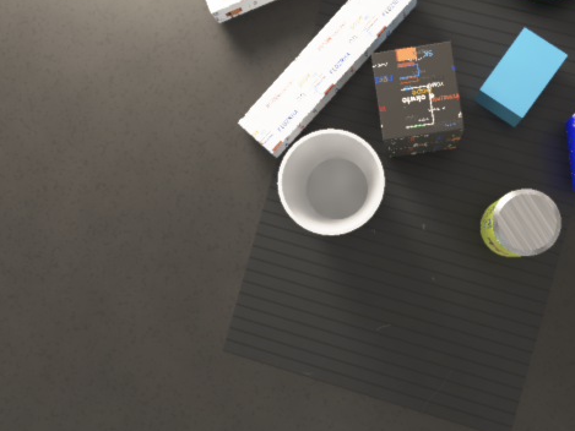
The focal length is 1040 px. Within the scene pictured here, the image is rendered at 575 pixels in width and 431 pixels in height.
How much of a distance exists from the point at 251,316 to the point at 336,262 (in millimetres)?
95

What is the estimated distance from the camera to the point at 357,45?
0.947 m

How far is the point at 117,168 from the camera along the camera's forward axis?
39.70 inches

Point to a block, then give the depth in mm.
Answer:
(520, 77), 907 mm

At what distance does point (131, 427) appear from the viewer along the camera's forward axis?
99.6 cm

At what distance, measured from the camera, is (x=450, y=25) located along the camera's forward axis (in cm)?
97.9

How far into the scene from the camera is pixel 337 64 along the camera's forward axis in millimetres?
948

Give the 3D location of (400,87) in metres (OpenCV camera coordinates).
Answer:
(0.091, -0.103, 0.840)

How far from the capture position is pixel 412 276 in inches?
38.28

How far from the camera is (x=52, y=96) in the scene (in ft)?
3.343

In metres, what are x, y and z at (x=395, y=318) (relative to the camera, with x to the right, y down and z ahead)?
(0.100, 0.096, 0.972)

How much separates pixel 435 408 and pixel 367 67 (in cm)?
32.3

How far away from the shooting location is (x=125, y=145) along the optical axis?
1.009 metres

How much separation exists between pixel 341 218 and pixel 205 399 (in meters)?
0.216

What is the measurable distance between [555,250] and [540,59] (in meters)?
0.177
